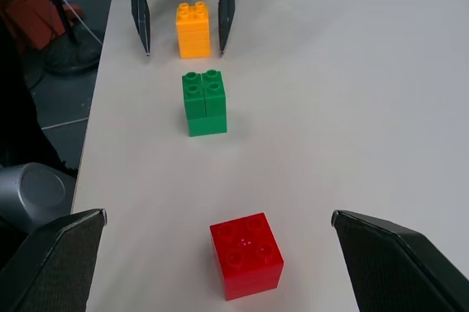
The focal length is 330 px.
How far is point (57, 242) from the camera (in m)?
0.070
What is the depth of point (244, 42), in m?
0.335
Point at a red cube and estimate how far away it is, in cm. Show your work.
Location: (249, 260)
Endpoints: (217, 263), (277, 248)
Size in the image = sqrt((277 - 217)**2 + (263 - 248)**2) = 62 px
Real size ~ 3.0 cm
Distance = focal length * real size / size in the image = 330 * 3.0 / 62 = 16.0 cm
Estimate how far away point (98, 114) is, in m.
0.295
